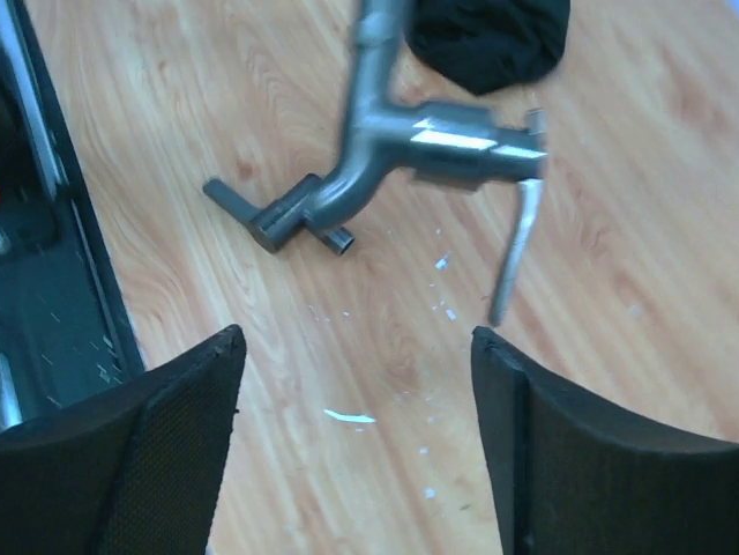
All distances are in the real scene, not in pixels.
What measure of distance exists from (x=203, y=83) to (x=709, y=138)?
480 mm

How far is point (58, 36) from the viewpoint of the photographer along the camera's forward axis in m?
0.428

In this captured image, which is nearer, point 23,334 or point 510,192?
point 23,334

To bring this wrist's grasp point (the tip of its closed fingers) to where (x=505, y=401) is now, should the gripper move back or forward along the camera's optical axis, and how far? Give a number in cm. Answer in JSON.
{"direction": "back", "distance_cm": 4.0}

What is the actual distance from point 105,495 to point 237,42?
0.455 metres

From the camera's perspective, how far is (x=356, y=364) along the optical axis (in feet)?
1.152

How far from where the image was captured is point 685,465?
46 millimetres

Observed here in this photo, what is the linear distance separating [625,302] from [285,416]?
0.280m

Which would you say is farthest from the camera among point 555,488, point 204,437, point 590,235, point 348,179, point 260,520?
point 590,235

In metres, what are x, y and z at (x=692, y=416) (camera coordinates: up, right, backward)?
(-0.105, 0.243, -0.366)

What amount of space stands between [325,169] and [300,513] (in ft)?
0.841

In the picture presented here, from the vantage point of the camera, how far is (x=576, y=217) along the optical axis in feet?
1.381

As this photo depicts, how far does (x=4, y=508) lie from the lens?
5.6cm

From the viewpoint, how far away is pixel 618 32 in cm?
51.7

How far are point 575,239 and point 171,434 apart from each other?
385mm

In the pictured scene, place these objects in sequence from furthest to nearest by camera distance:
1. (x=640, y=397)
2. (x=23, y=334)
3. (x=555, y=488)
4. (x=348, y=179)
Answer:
(x=640, y=397) > (x=23, y=334) > (x=348, y=179) > (x=555, y=488)

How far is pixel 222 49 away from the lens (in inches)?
17.48

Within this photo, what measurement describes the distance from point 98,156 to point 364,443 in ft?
0.975

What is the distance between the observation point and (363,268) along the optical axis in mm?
380

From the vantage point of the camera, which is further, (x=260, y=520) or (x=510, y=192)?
(x=510, y=192)

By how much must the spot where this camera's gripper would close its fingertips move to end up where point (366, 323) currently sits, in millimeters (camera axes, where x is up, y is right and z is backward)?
(-15, 1, -214)

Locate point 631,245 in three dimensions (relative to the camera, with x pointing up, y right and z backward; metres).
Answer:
(0.027, 0.223, -0.417)

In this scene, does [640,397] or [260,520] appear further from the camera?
[640,397]

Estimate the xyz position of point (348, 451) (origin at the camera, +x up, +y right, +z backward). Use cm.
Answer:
(-11.5, -1.4, -32.8)

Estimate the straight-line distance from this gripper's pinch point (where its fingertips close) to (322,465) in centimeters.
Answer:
20.4

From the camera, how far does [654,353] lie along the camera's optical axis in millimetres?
382

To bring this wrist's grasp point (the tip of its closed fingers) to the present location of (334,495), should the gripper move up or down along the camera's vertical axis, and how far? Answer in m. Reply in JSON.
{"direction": "down", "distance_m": 0.120}
